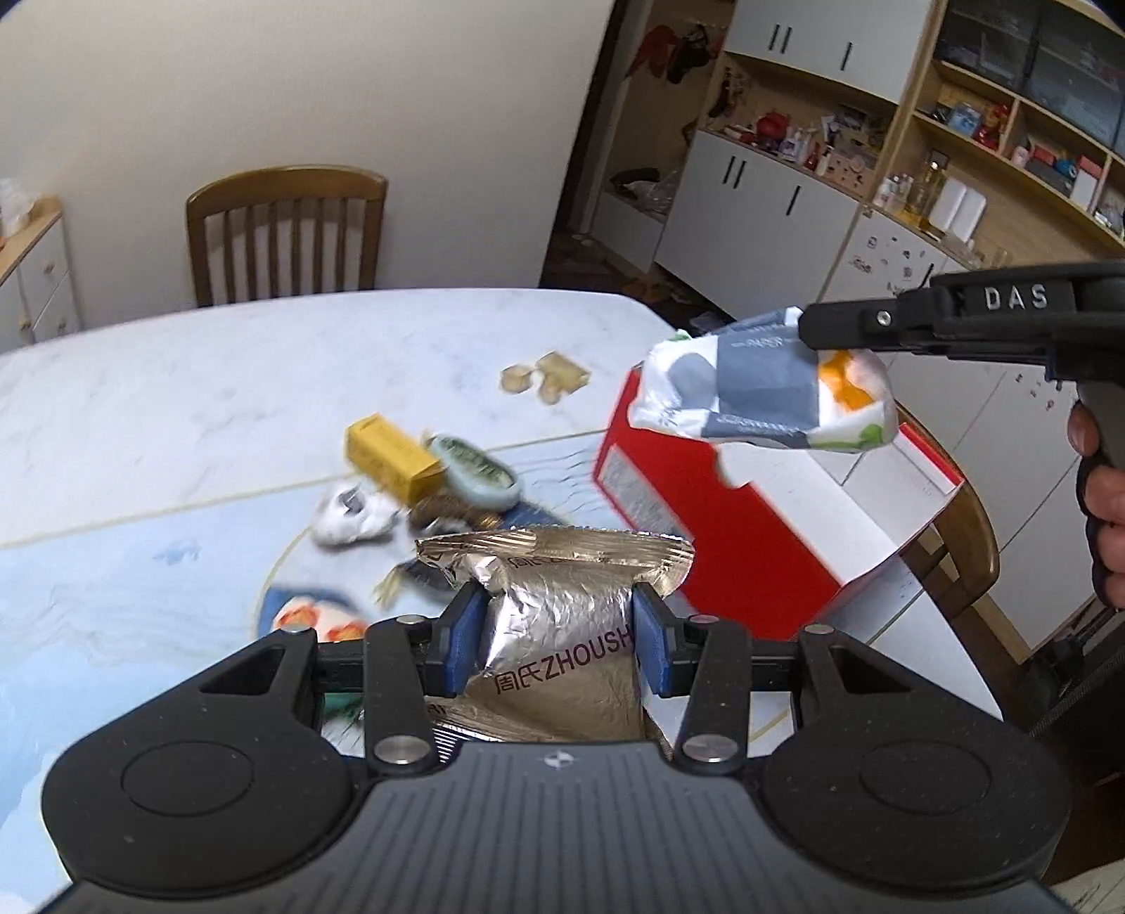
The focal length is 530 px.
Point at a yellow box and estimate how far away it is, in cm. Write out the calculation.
Position in the image: (380, 448)
Edge pixels: (374, 481), (410, 438)
Apparent size = sqrt((410 - 374)^2 + (481 - 438)^2) = 56 px
True size: about 4.2 cm
Depth = focal length * true size / apparent size = 530 * 4.2 / 56 = 39.8 cm
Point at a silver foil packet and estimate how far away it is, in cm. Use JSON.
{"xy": [556, 639], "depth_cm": 13.0}
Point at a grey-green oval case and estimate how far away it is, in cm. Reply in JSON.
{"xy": [478, 477], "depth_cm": 38.0}
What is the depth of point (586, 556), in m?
0.162
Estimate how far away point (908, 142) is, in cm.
145.1
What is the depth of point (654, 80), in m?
2.461
